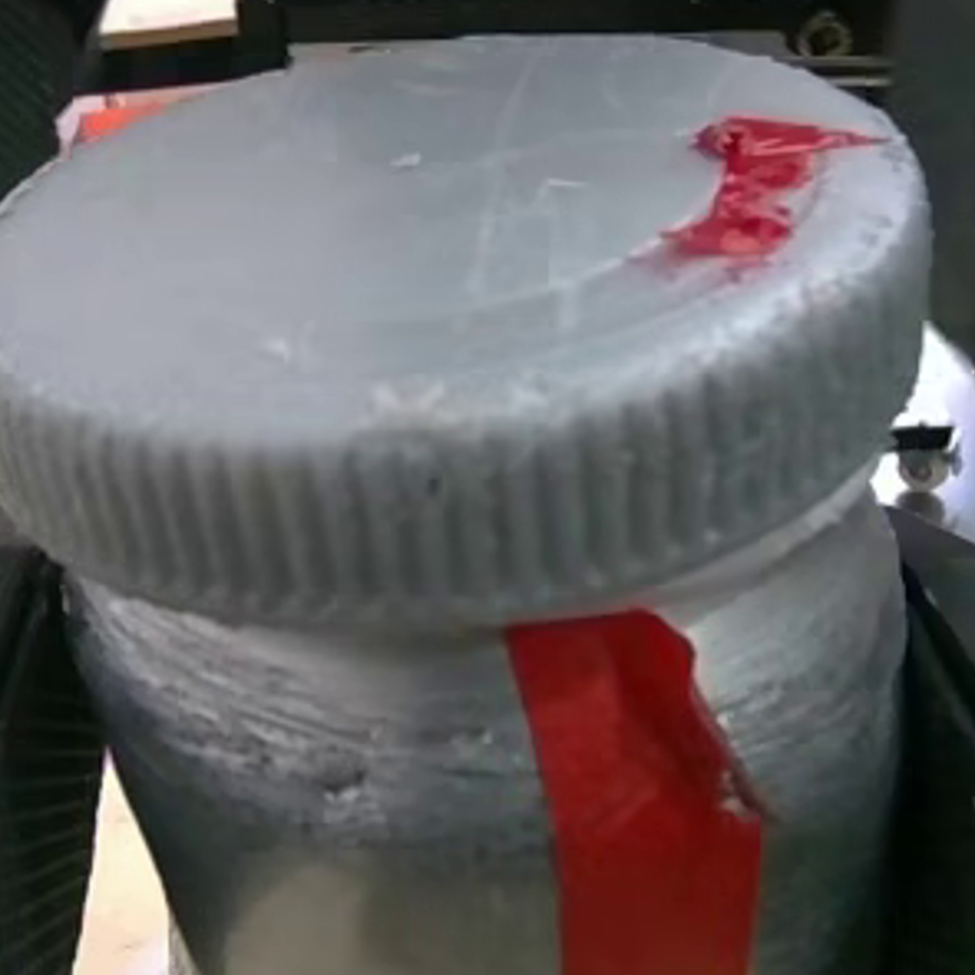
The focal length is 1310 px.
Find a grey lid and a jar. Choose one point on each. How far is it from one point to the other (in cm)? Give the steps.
Grey lid: at (246, 275), depth ≈ 6.6 cm
Jar: at (589, 599), depth ≈ 5.7 cm
Gap across the image ≈ 2.2 cm
Depth gap = 6.6 − 5.7 = 0.9 cm
Straight-line distance = √(gap across the image² + depth gap²) = √(2.2² + 0.9²) = 2.4 cm
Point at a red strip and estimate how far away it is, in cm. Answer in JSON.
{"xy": [656, 824], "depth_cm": 6.0}
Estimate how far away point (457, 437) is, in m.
0.053
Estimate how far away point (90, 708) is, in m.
0.082
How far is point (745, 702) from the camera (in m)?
0.061
